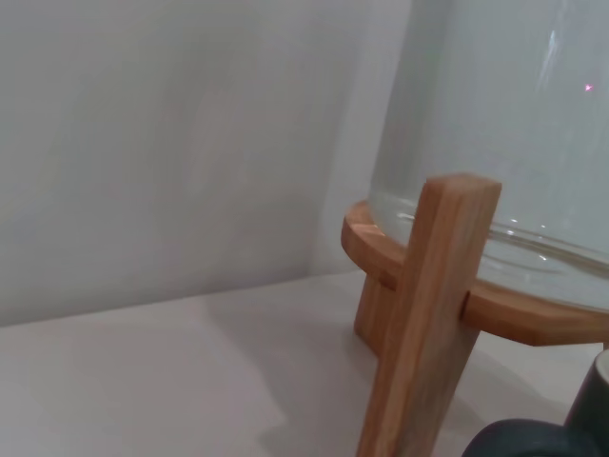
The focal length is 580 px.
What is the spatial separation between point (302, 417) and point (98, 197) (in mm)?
169

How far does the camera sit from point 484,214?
0.199 metres

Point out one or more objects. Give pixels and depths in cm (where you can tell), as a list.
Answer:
- stand (428, 315): 19.3 cm
- cup (533, 441)

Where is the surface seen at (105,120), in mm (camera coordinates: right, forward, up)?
(-106, 321, 61)

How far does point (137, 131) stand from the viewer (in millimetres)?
336

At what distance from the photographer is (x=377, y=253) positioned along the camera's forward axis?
237 mm

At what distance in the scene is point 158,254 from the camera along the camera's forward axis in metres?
0.378

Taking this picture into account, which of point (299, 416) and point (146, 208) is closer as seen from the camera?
point (299, 416)

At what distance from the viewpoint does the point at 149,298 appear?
38.8 cm

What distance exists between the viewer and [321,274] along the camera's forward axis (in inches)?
19.38

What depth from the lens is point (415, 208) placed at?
0.831 ft

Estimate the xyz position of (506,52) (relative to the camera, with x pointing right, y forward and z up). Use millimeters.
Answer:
(83, 234, 71)

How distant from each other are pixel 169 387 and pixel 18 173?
13.5 cm

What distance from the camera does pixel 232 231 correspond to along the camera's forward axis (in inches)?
16.25

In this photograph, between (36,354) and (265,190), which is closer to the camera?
(36,354)

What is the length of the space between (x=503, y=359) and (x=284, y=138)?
0.703ft

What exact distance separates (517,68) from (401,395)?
0.138 m

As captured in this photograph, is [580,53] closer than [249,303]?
Yes
